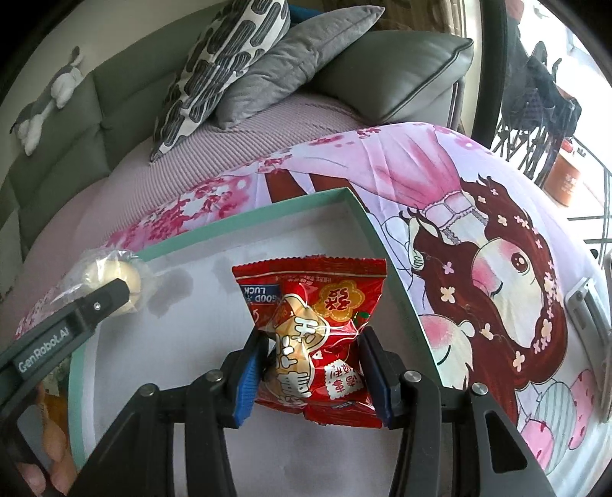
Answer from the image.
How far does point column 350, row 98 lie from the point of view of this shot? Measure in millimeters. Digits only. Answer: 338
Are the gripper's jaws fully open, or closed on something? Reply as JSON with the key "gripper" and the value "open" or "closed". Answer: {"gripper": "closed"}
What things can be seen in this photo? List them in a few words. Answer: Gripper, snack packet, shallow tray, clear-wrapped item, patterned cloth, sofa, cushions, plush toy
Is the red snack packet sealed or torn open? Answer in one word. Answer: Sealed
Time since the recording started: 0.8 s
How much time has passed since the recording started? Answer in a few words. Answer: 0.8 s
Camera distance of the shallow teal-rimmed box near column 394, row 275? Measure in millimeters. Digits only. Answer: 132
